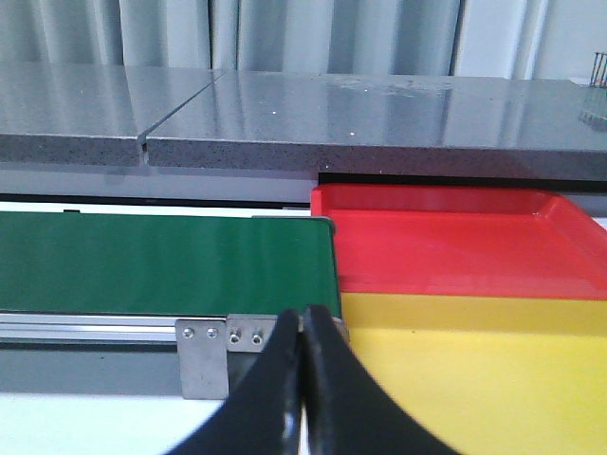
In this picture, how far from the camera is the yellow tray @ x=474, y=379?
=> About 13.8 inches
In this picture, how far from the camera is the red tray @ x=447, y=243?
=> About 21.5 inches
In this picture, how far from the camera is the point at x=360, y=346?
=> About 15.1 inches
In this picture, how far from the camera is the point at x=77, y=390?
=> About 13.4 inches
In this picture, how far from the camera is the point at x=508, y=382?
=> About 13.8 inches
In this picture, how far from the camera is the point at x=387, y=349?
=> About 14.9 inches
